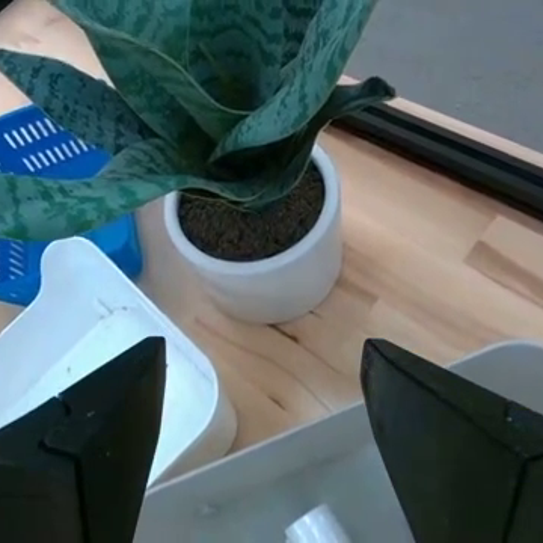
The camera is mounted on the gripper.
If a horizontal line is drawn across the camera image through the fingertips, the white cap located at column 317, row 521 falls below it.
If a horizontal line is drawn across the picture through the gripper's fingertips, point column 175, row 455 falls below it.
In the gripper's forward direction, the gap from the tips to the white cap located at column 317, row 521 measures 75 millimeters.
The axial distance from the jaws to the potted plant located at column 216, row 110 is 80 millimeters.
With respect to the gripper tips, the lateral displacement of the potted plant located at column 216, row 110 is 12 millimeters to the left.
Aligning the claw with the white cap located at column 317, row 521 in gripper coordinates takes 35 millimeters to the right and 130 millimeters down.
